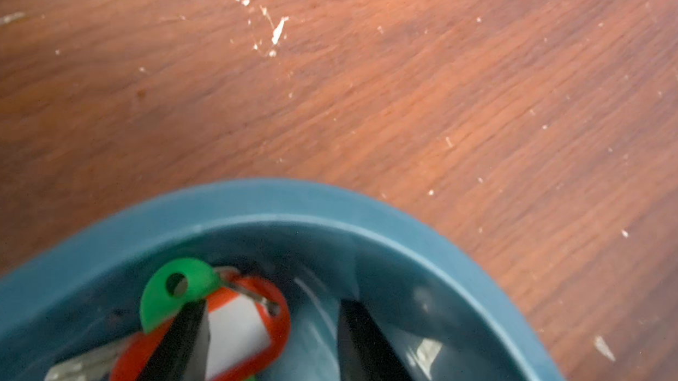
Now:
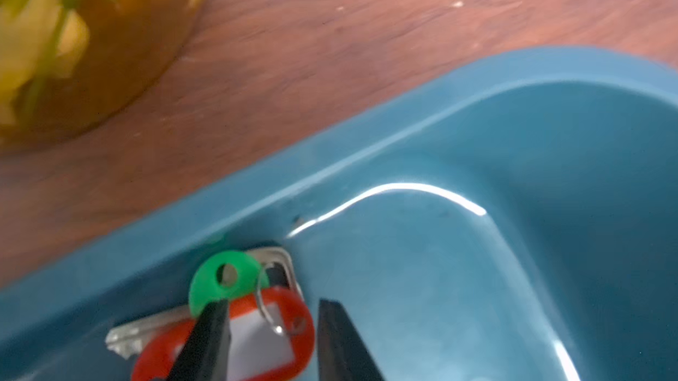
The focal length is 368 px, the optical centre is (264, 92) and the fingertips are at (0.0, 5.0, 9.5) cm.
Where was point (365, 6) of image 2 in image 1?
[170, 64]
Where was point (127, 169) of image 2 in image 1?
out of view
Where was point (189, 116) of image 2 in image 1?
out of view
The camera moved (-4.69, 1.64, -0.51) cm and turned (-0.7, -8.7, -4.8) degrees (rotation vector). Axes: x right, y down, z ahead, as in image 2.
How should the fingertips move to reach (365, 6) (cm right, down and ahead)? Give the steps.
Same point in image 1: (170, 64)
Lens distortion: small
Without the rotation = (170, 64) rotated by (0.7, 8.7, 4.8) degrees = (230, 55)
Disparity in x = 230 - 365 = -135 px
Pixels from centre = 230 - 264 = -34 px
Depth = (focal length * move right - pixels from centre * move ahead) / disparity = (368 * (-4.69) - (-34) * (-0.51)) / (-135) = (-1725.92 - 17.34) / (-135) = -1743.26 / (-135) = 12.9 cm
Right of the camera = (x - centre x) * depth / focal length = (365 - 264) * 12.9 / 368 = 3.5 cm
Down from the camera = (y - centre y) * depth / focal length = (6 - 92) * 12.9 / 368 = -3.0 cm
Offset = (right, down, depth) - fingertips = (3.5, -3.0, 12.9) - (0.0, 5.0, 9.5) = (3.5, -8.0, 3.4) cm
Between the fingers? no
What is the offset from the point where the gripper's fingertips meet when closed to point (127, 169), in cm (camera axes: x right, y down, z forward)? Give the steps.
Same point in image 1: out of view, so can't triangulate
Estimated depth ~ 10.9 cm
Right of the camera ~ -4.0 cm
Down from the camera ~ 2.1 cm
Offset = (right, down, depth) - fingertips = (-4.0, 2.1, 10.9) - (0.0, 5.0, 9.5) = (-4.0, -2.9, 1.4) cm
Between the fingers? no
